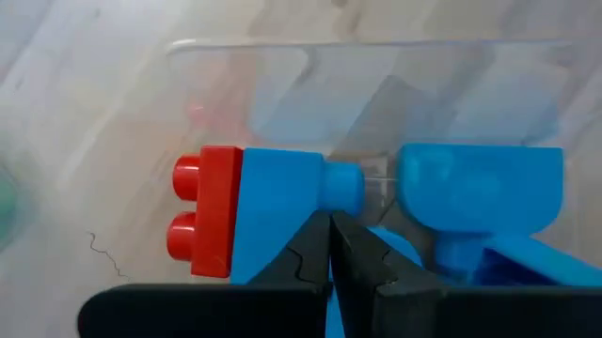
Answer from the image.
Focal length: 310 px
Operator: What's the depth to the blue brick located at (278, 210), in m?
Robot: roughly 0.130 metres
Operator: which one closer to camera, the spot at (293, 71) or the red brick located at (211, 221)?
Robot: the red brick located at (211, 221)
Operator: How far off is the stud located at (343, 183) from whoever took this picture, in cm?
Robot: roughly 13.4 centimetres
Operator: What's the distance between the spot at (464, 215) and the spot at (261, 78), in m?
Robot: roughly 0.131 metres
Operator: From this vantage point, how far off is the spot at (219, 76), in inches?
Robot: roughly 7.4 inches
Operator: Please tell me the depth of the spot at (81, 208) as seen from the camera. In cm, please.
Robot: roughly 19.5 centimetres
